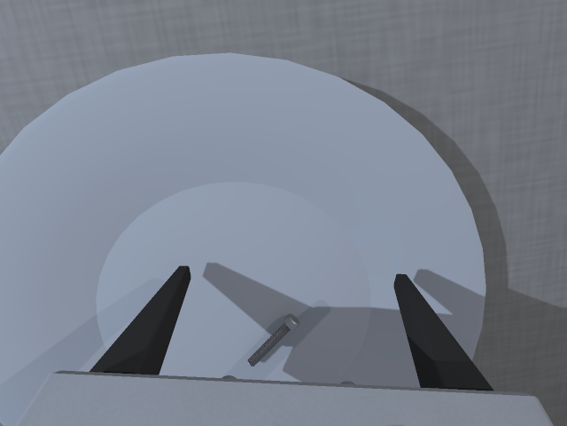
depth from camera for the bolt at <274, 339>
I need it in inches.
Its depth is about 6.9 inches.
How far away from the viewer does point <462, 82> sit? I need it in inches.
Somewhere near 6.2 inches.
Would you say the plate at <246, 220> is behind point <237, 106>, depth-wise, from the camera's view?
yes
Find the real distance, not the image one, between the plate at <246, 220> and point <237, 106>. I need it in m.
The distance is about 0.053 meters.
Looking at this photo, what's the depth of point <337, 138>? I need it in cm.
Depth: 14.6 centimeters.
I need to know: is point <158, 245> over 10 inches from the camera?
no
